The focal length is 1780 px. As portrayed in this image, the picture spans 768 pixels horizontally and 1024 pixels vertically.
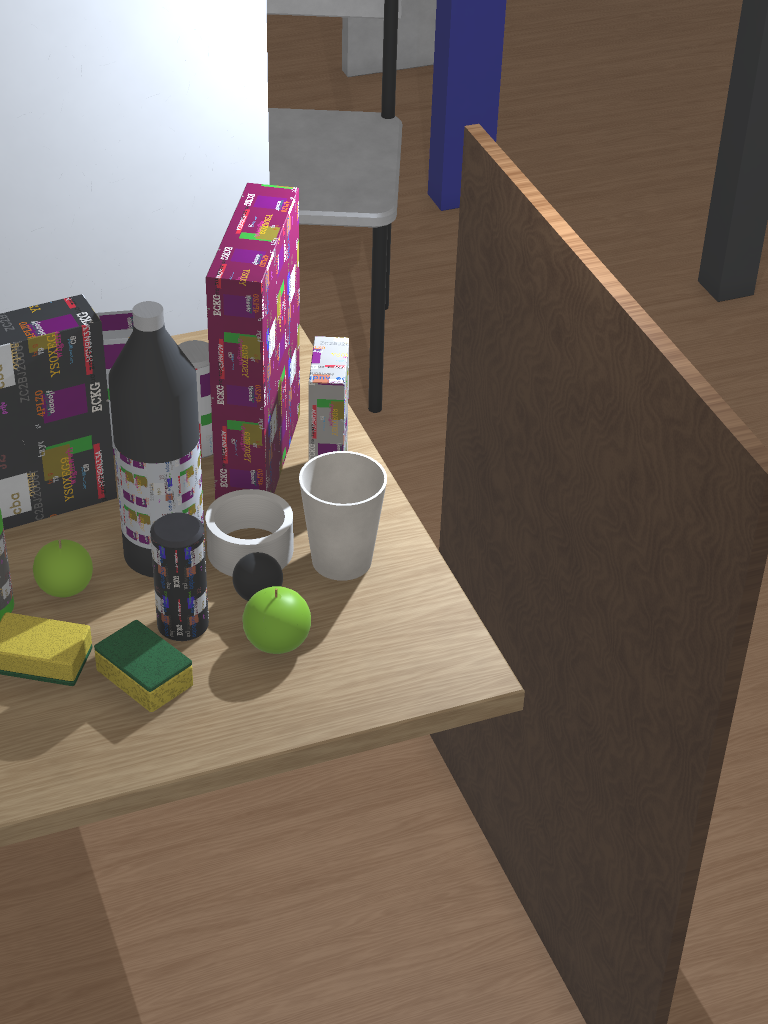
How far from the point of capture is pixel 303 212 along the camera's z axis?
332.6cm

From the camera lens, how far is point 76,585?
1850mm

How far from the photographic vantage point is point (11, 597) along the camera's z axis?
1.849 m

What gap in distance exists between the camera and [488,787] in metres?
2.701

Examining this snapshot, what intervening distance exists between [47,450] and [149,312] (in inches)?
10.29

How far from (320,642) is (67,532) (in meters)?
0.328

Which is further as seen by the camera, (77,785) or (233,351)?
(233,351)

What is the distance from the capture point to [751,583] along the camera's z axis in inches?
70.78

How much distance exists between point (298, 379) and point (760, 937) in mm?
1155

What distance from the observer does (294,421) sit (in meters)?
2.101

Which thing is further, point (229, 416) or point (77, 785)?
point (229, 416)

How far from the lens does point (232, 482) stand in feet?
6.430

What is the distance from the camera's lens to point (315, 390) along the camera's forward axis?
1.899 metres

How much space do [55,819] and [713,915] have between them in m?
1.321

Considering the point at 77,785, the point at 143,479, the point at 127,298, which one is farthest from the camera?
the point at 127,298

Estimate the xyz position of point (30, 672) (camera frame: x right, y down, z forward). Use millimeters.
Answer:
(-351, 160, 1773)

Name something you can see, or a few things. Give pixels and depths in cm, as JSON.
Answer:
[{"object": "sponge", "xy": [43, 648], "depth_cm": 177.0}, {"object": "box", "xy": [328, 396], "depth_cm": 190.3}]

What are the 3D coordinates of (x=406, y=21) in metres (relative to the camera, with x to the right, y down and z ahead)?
(0.060, -1.305, 4.745)
